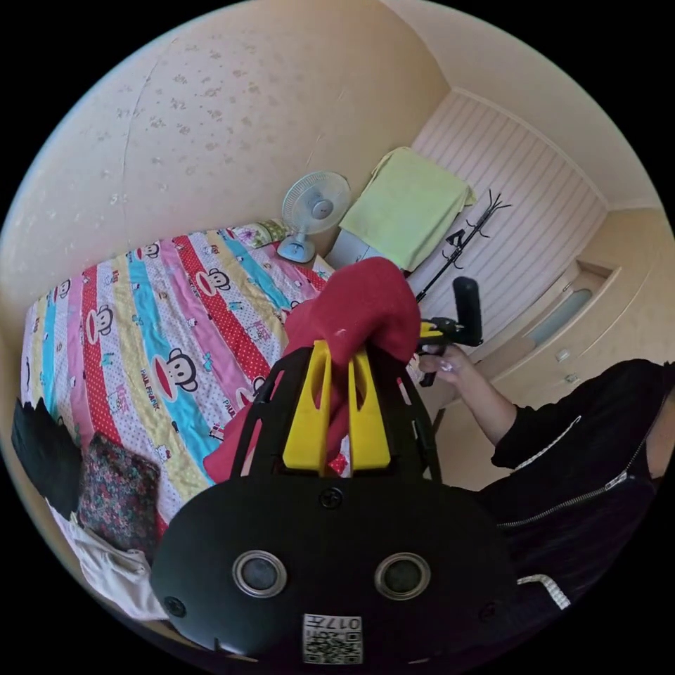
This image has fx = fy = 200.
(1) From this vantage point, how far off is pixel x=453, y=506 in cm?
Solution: About 4.1 cm
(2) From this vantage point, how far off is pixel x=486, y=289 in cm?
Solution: About 177.5 cm
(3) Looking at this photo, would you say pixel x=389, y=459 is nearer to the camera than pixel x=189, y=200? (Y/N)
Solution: Y
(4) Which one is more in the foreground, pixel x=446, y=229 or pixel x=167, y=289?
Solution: Pixel x=167, y=289
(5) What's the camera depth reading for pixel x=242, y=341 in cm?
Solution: About 76.1 cm
